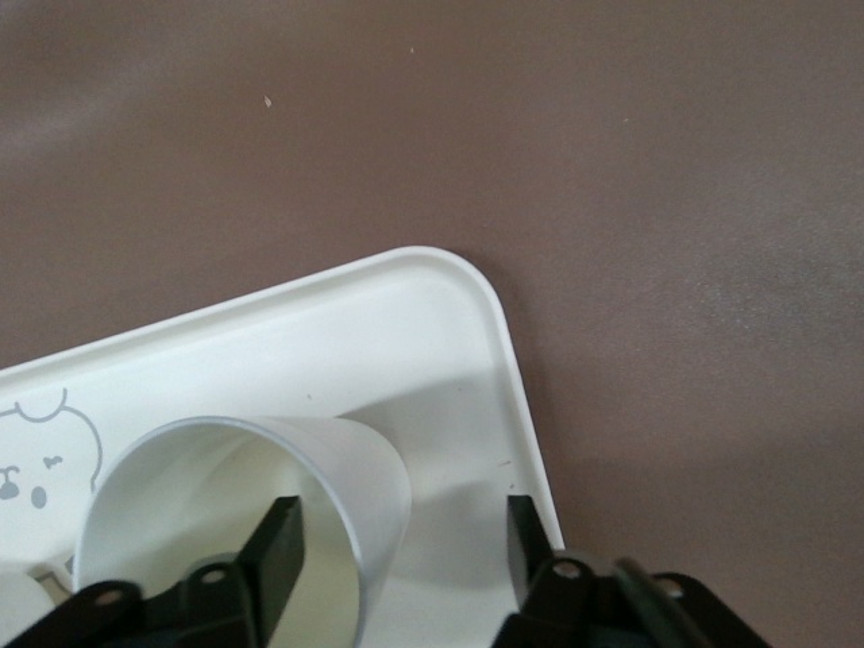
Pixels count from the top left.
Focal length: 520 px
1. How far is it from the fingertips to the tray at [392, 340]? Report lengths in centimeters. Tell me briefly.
The gap is 6.6cm.
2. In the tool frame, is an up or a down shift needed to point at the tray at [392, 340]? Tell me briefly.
The gripper should go up.
